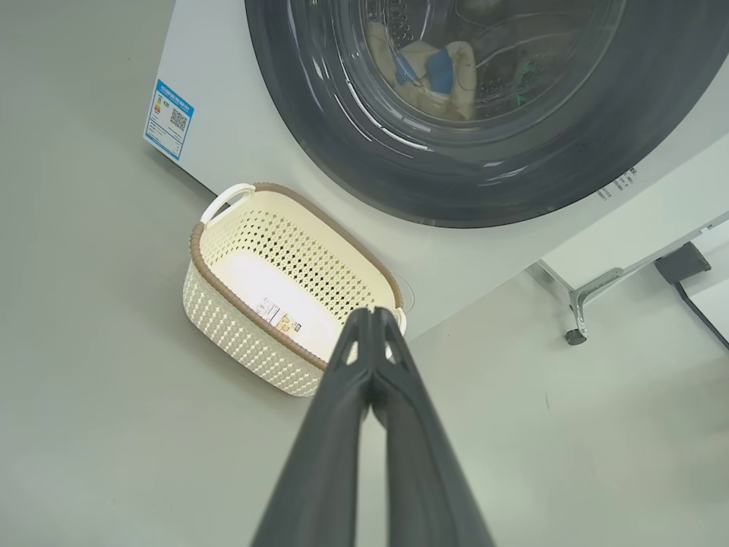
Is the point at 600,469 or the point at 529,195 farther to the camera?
the point at 600,469

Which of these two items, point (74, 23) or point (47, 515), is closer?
point (47, 515)

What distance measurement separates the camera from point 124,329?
0.448 metres

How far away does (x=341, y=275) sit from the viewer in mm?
603

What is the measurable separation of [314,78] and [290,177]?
0.154m

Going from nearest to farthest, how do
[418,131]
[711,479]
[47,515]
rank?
[47,515] < [418,131] < [711,479]

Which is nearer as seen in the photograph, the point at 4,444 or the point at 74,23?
the point at 4,444

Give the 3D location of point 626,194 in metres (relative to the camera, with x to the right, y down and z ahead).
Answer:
(0.304, -0.092, 0.415)

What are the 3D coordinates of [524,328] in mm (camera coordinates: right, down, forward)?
(457, 158, 1046)

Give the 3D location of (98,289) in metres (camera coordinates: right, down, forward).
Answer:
(-0.330, 0.021, 0.456)

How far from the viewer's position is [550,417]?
2.885ft

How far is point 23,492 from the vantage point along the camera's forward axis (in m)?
0.322

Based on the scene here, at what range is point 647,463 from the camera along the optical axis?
103.1cm

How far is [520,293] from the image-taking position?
3.767 ft

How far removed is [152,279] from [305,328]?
0.230 m

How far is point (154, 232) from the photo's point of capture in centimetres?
54.2

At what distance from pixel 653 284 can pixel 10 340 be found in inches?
124.55

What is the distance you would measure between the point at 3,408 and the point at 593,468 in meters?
1.093

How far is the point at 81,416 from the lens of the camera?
378 mm

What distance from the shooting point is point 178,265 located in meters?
0.533

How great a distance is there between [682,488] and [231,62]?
1.601m

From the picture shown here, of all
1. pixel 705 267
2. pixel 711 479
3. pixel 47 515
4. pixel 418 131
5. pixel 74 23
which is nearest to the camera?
pixel 47 515

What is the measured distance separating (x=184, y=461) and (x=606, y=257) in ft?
4.086
